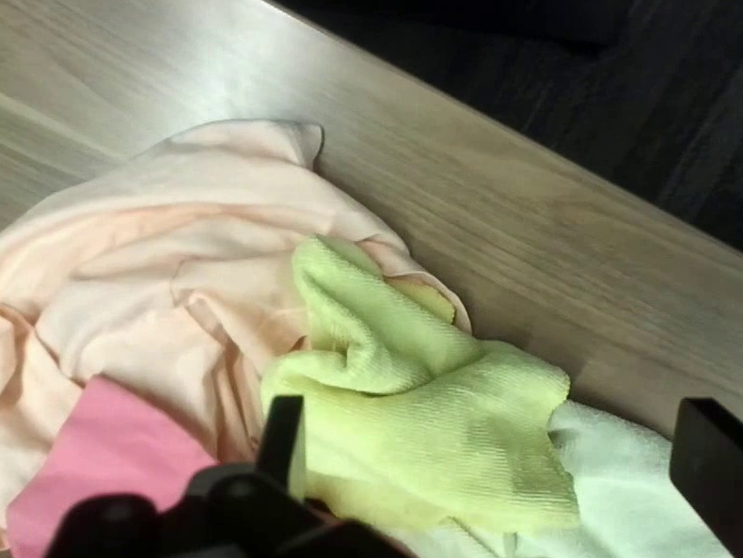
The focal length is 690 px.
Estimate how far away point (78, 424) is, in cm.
34.6
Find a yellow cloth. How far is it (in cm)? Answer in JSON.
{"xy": [431, 400], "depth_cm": 31.5}
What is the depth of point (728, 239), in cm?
104.4
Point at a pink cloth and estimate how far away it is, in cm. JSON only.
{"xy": [126, 452], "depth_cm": 34.8}
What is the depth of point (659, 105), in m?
1.008
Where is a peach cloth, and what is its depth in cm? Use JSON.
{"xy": [130, 287], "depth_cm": 33.3}
